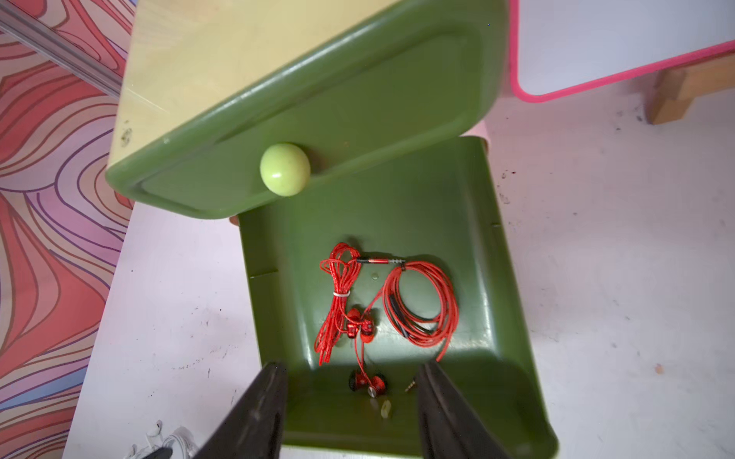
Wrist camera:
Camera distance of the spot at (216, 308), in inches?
approx. 15.1 in

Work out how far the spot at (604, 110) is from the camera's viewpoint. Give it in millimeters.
approx. 257 mm

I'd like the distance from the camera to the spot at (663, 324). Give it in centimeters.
approx. 20.8 cm

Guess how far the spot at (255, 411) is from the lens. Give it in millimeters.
approx. 69 mm

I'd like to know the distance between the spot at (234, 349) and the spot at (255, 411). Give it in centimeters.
approx. 34.1 cm

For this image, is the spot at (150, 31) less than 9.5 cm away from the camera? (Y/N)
N

